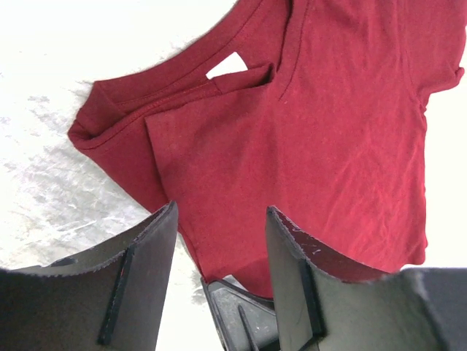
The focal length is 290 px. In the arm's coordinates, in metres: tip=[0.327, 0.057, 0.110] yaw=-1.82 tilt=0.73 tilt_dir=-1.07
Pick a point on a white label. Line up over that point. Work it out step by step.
White label: at (232, 63)
Where the gripper would land: (161, 161)
Gap right in the image ~ 0.067 m
Gap up in the image ~ 0.068 m
Image right, in the arm's axes = (cos(yaw), sin(yaw)) = (cos(-1.82), sin(-1.82)) = (-0.247, -0.969)
Image up, in the arm's axes = (-sin(yaw), cos(yaw)) = (0.969, -0.247)
Move = gap right * image right + gap up * image up = 0.067 * (-0.247, -0.969) + 0.068 * (0.969, -0.247) = (0.049, -0.082) m
Goal = tip + move = (0.327, 0.057) + (0.049, -0.082) = (0.376, -0.025) m
Length of the move = sqrt(0.049**2 + (-0.082)**2) = 0.096 m
Lined up before moving (within 0.02 m)? 0.096 >= 0.02, so no
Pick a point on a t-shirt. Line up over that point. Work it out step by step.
T-shirt: at (311, 133)
Where the gripper would land: (161, 161)
Gap right in the image ~ 0.169 m
Gap up in the image ~ -0.002 m
Image right, in the arm's axes = (cos(yaw), sin(yaw)) = (cos(-1.82), sin(-1.82)) = (-0.247, -0.969)
Image up, in the arm's axes = (-sin(yaw), cos(yaw)) = (0.969, -0.247)
Move = gap right * image right + gap up * image up = 0.169 * (-0.247, -0.969) + (-0.002) * (0.969, -0.247) = (-0.044, -0.163) m
Goal = tip + move = (0.327, 0.057) + (-0.044, -0.163) = (0.283, -0.106) m
Length of the move = sqrt((-0.044)**2 + (-0.163)**2) = 0.169 m
Lined up before moving (within 0.02 m)? 0.169 >= 0.02, so no
